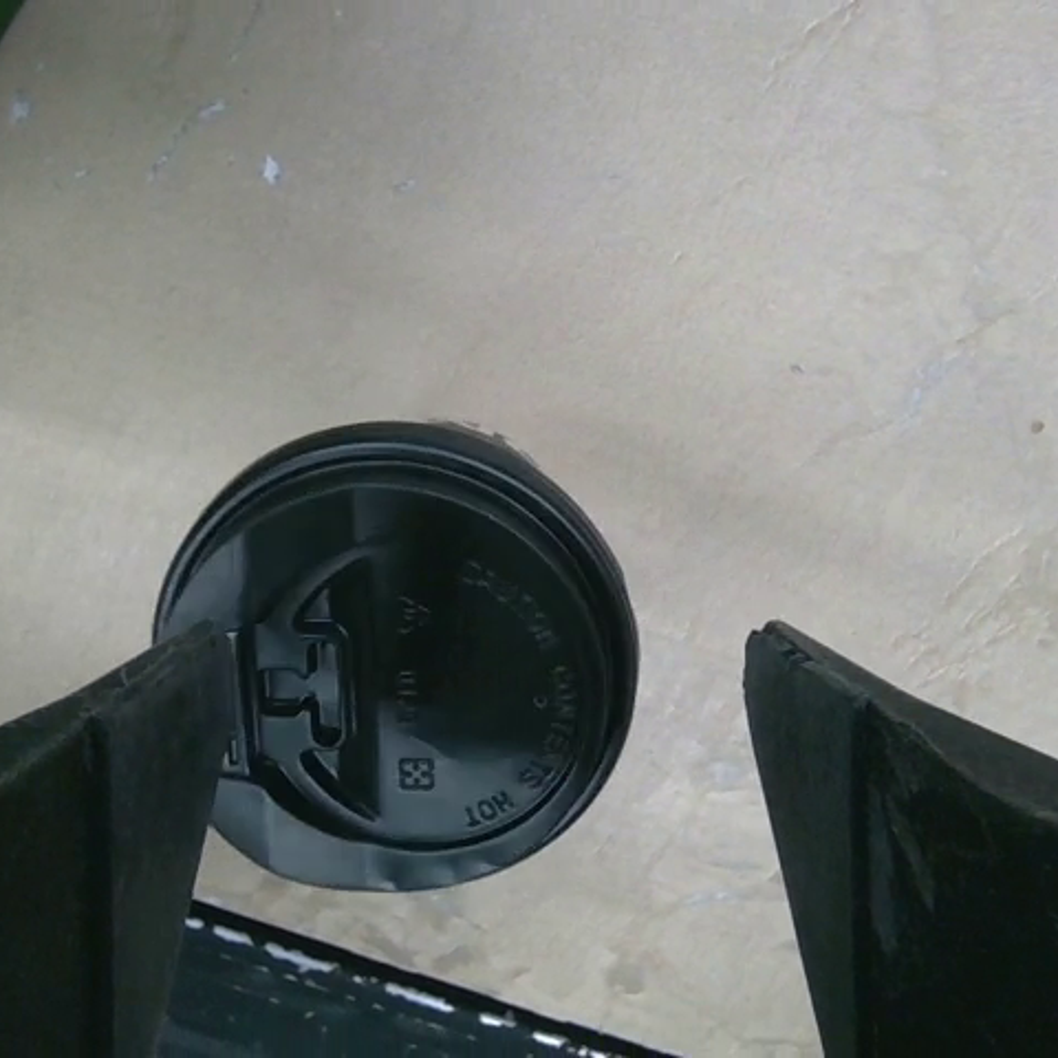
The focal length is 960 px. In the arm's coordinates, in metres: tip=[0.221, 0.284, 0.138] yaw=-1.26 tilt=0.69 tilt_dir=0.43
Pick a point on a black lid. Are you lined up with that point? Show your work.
Black lid: pixel (428, 640)
Spot straight below the gripper: (495, 622)
Error right in the picture ~ -0.011 m
Error up in the picture ~ -0.004 m
Picture right, in the arm's axes = (cos(yaw), sin(yaw)) = (cos(-1.26), sin(-1.26)) = (0.306, -0.952)
Picture up, in the arm's axes = (-sin(yaw), cos(yaw)) = (0.952, 0.306)
Move = error right * picture right + error up * picture up = -0.011 * (0.306, -0.952) + (-0.004) * (0.952, 0.306) = (-0.007, 0.009) m
New position = tip + move = (0.221, 0.284) + (-0.007, 0.009) = (0.214, 0.293) m
Length of the move = sqrt((-0.007)**2 + 0.009**2) = 0.011 m
Lined up (within 0.02 m)? 0.011 < 0.02, so yes
